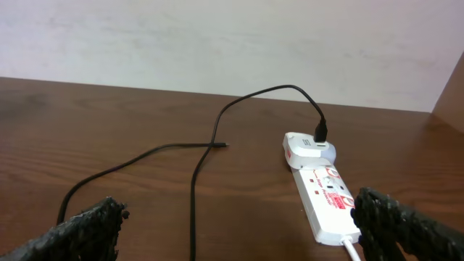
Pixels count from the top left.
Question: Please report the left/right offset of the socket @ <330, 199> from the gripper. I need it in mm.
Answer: Something like 123 mm to the right.

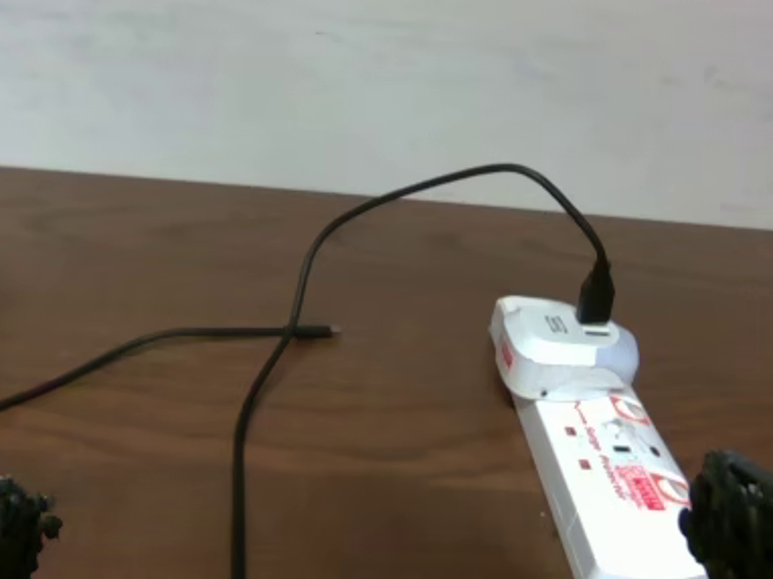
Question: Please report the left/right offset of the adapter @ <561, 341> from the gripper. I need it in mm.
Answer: Something like 111 mm to the right.

